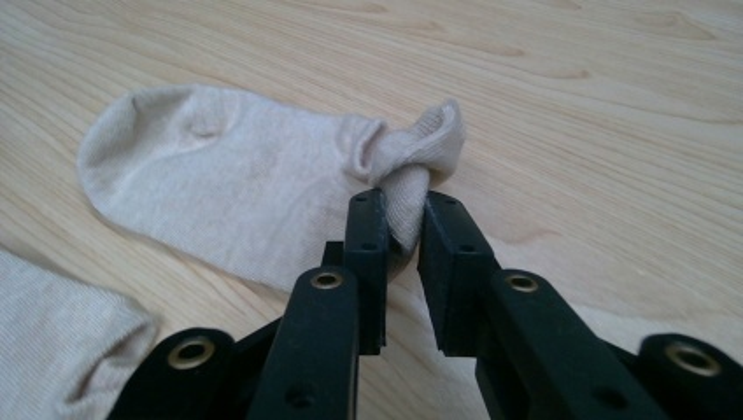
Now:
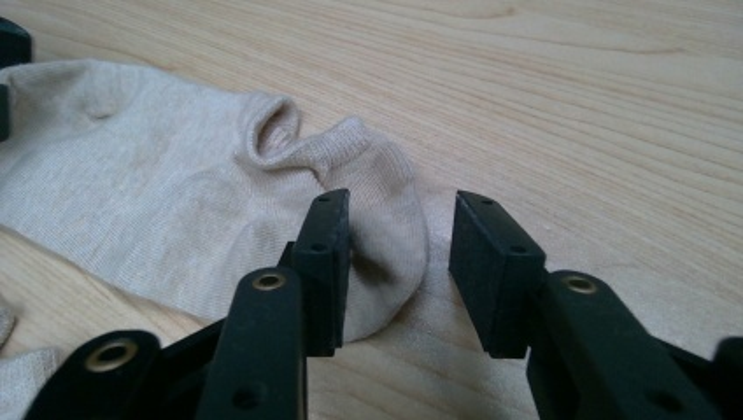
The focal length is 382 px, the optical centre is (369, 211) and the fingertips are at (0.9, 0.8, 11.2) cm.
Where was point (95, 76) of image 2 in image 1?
[202, 99]
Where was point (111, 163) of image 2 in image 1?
[231, 176]
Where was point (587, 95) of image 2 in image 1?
[664, 156]
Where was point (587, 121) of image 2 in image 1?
[665, 180]
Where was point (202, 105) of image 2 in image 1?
[300, 126]
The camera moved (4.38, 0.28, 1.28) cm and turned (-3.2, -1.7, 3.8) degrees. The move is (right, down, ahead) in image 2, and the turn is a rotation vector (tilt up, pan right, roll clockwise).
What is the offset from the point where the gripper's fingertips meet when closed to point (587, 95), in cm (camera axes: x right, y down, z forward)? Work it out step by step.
In image 1: (664, 156)
Lens distortion: small
Corrected for the turn = (664, 156) rotated by (3.2, 1.7, -3.8) degrees = (681, 112)
Shift in x = 681 - 587 = 94 px
Pixels from centre = 681 - 369 = 312 px
Depth = (focal length * move right - pixels from centre * move ahead) / shift = (382 * 4.38 - 312 * 1.28) / 94 = (1673.16 - 399.36) / 94 = 1273.8 / 94 = 13.6 cm
Right of the camera = (x - centre x) * depth / focal length = (587 - 369) * 13.6 / 382 = 7.8 cm
Down from the camera = (y - centre y) * depth / focal length = (95 - 211) * 13.6 / 382 = -4.1 cm
Offset = (right, down, depth) - fingertips = (7.8, -4.1, 13.6) - (0.9, 0.8, 11.2) = (6.9, -4.9, 2.4) cm
Is that point where the fingertips would close? no
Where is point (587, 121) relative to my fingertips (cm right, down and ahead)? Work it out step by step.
In image 1: (665, 180)
Lens distortion: small
Corrected for the turn = (665, 180) rotated by (3.2, 1.7, -3.8) degrees = (682, 137)
Shift in x = 682 - 587 = 95 px
Pixels from centre = 682 - 369 = 313 px
Depth = (focal length * move right - pixels from centre * move ahead) / shift = (382 * 4.38 - 313 * 1.28) / 95 = (1673.16 - 400.64) / 95 = 1272.52 / 95 = 13.4 cm
Right of the camera = (x - centre x) * depth / focal length = (587 - 369) * 13.4 / 382 = 7.6 cm
Down from the camera = (y - centre y) * depth / focal length = (121 - 211) * 13.4 / 382 = -3.2 cm
Offset = (right, down, depth) - fingertips = (7.6, -3.2, 13.4) - (0.9, 0.8, 11.2) = (6.7, -4.0, 2.2) cm
Is that point where the fingertips would close? no
